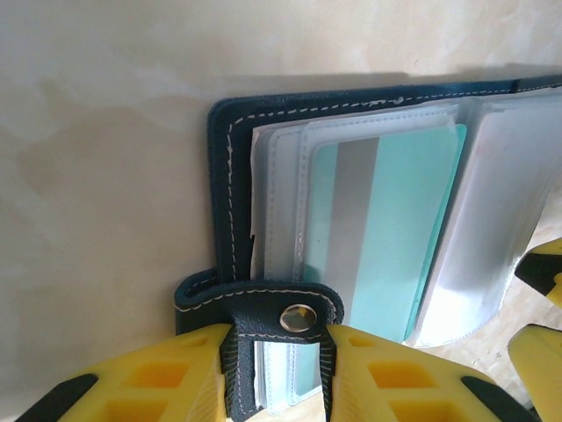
how about pixel (171, 67), is it farther than 10 cm from the camera Answer: No.
What is the distance between the camera and the card holder at (219, 176)? Answer: 7.3 cm.
Tell me the depth offset from pixel (154, 188) to pixel (425, 323). Answer: 6.4 cm.
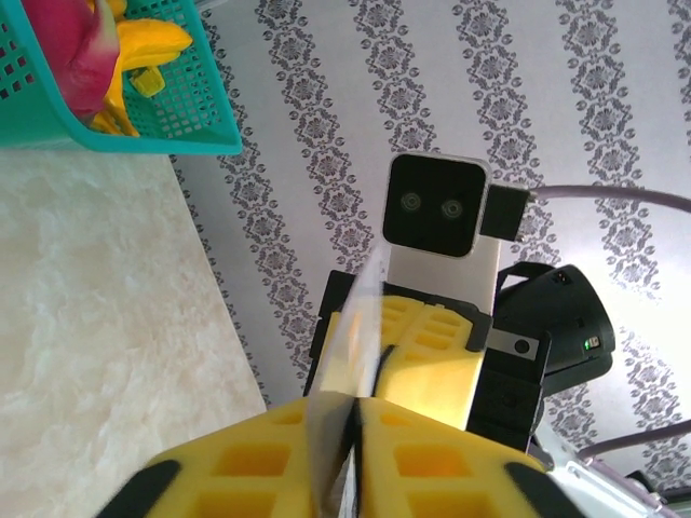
how about pixel (94, 449), is it farther than 20 cm from the camera Answer: Yes.
What is the distance between the camera and pixel (447, 251)? Answer: 18.7 cm.
Tell me the depth offset from pixel (102, 141) to pixel (205, 19). Answer: 34.0 cm.
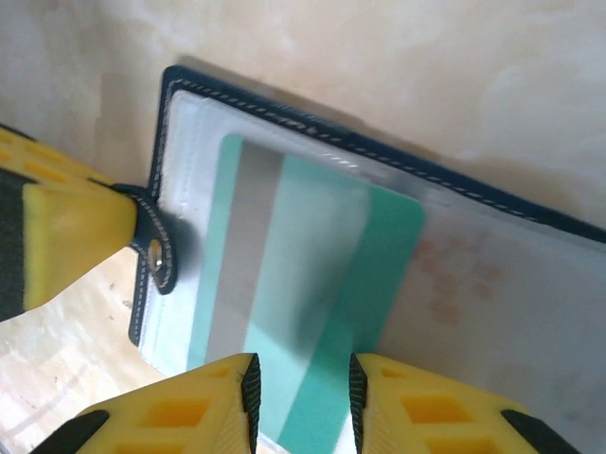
how about the open card holder at (492, 284), is it farther than 6.3 cm from the camera Answer: Yes.
What is the distance between the camera and pixel (418, 194)? Answer: 8.2 cm.
Tell me the depth offset from pixel (430, 310) to pixel (100, 377). Answer: 7.9 cm.
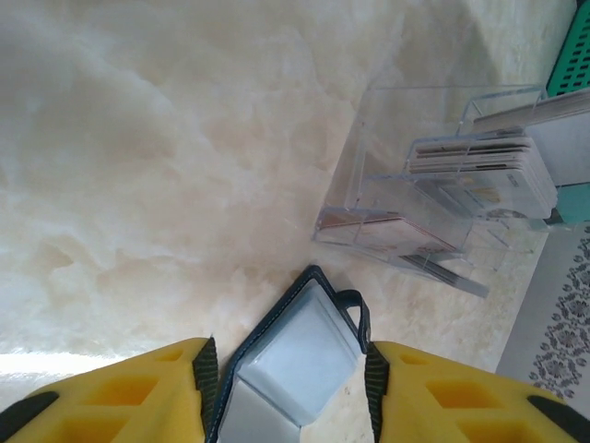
how about the thin white-grey plastic credit cards at (479, 162), is it farther than 10 cm from the camera Answer: Yes.
What is the distance between the camera and pixel (135, 377)? Answer: 7.1 cm.
Tell me the depth offset from pixel (236, 88) to pixel (359, 88). Answer: 5.6 cm.
